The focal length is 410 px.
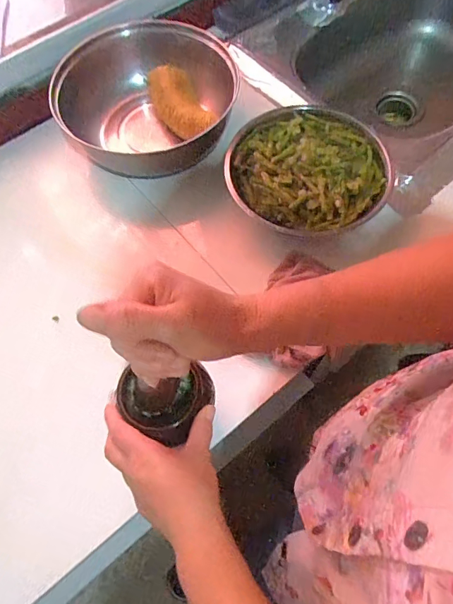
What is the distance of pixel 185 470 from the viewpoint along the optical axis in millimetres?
338

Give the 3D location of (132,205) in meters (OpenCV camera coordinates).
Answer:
(-0.142, -0.145, 0.623)

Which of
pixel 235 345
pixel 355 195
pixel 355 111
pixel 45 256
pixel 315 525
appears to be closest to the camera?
pixel 235 345

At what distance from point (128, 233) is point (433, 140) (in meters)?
0.488

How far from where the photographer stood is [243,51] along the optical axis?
74.0cm

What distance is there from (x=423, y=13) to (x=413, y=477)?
1044 millimetres

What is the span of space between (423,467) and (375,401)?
20.8 centimetres

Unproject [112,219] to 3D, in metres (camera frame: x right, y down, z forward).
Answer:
(-0.172, -0.124, 0.626)

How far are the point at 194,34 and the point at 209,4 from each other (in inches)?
6.36

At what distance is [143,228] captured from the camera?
61.3cm

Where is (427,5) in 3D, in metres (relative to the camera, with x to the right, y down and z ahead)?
(0.423, -0.623, 0.869)

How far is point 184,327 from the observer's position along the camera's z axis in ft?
0.814

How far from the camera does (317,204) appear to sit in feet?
1.775

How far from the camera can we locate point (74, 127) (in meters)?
0.647

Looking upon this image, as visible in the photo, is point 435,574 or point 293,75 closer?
point 435,574

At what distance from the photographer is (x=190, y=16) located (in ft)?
2.507

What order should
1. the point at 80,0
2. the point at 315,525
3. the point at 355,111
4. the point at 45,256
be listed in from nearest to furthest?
the point at 315,525
the point at 45,256
the point at 80,0
the point at 355,111

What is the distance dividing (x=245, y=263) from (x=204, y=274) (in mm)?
58

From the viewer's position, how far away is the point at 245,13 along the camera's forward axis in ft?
2.485

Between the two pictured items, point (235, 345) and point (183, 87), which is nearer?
point (235, 345)

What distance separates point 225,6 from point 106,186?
0.414 metres

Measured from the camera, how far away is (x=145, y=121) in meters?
0.696
